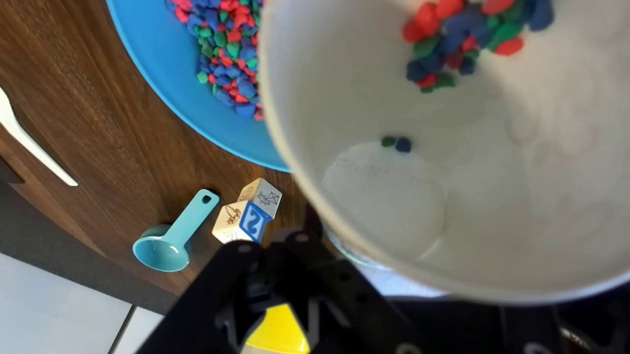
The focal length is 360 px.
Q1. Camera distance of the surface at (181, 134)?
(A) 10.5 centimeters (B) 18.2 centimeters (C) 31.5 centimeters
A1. C

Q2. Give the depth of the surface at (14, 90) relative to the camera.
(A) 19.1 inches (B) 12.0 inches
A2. B

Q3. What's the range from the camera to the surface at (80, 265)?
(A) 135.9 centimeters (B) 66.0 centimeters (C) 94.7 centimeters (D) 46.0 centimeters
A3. A

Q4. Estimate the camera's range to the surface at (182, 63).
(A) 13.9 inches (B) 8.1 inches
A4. B

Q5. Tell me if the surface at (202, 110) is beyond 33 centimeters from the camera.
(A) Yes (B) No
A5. B

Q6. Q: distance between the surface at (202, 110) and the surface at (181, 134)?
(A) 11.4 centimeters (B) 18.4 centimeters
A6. A

